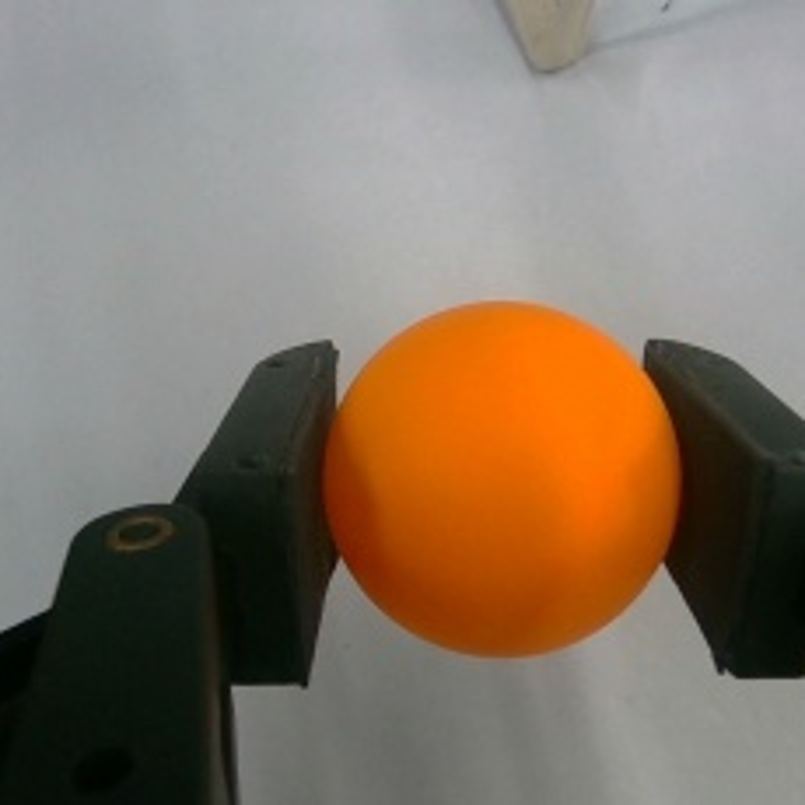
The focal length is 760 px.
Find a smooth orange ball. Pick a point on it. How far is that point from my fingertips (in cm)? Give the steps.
Where the fingertips would meet: at (496, 463), depth ≈ 11.2 cm
Smooth orange ball: at (502, 456), depth ≈ 8.4 cm
Ahead = object depth - fingertip depth = 8.4 - 11.2 = -2.8 cm
Right of the fingertips ≈ -0.2 cm
Down from the fingertips ≈ -0.2 cm
Total distance = sqrt(ahead^2 + right^2 + down^2) = sqrt((-2.8)^2 + (-0.2)^2 + (-0.2)^2) = 2.8 cm
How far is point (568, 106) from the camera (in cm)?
18.0
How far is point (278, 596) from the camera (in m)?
0.08
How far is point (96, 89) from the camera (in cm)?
19.0
